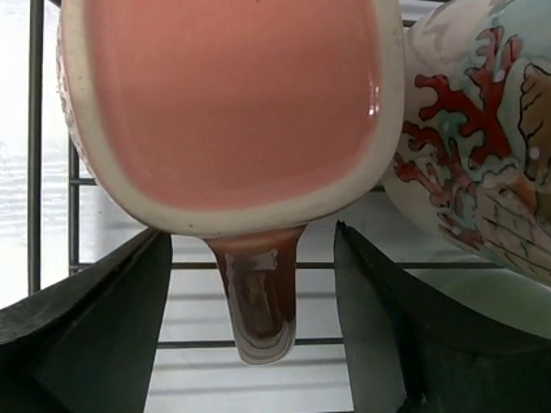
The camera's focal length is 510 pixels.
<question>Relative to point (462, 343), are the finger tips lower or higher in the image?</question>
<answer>Higher</answer>
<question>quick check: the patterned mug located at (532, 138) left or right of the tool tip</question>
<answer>Right</answer>
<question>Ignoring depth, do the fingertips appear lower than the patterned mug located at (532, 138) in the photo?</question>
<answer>Yes</answer>
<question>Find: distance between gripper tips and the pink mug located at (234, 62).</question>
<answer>Around 7.3 centimetres</answer>
